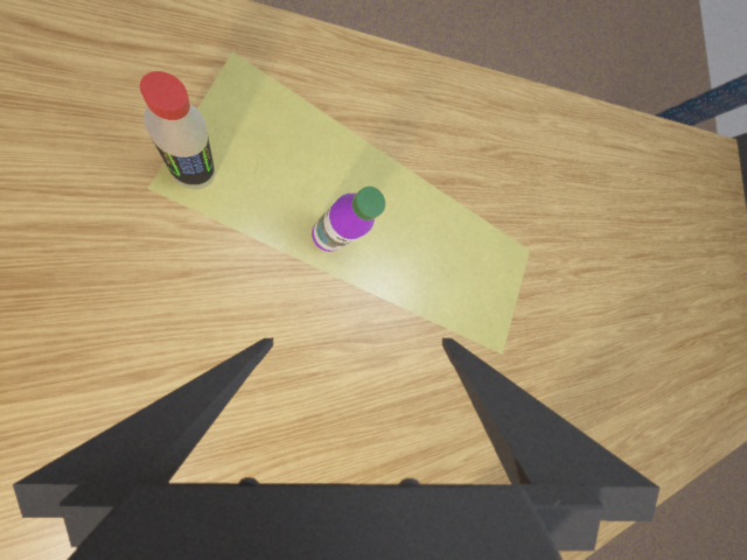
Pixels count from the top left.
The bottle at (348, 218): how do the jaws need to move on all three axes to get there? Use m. left by 0.018 meters, up by 0.064 meters and forward by 0.158 meters
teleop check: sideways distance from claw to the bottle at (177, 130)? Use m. left by 0.155 meters
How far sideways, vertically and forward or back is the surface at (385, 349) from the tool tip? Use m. right by 0.025 meters, down by 0.128 meters and forward by 0.264 meters
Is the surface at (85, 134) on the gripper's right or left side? left
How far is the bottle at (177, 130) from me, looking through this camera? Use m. 0.248 meters
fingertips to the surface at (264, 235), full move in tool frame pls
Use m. left by 0.135 meters, up by 0.042 meters and forward by 0.238 meters
